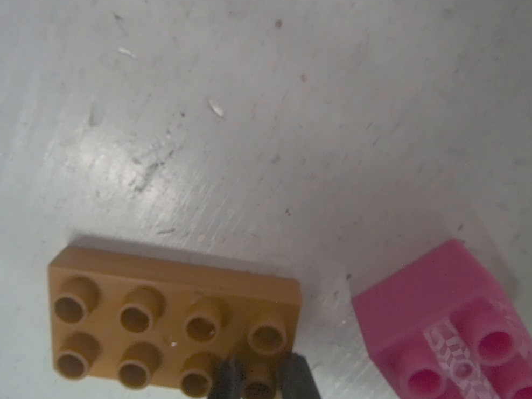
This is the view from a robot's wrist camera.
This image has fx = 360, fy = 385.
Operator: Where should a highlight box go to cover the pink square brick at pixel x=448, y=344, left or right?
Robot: right
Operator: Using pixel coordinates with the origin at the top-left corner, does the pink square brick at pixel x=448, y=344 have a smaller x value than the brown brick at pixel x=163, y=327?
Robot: no
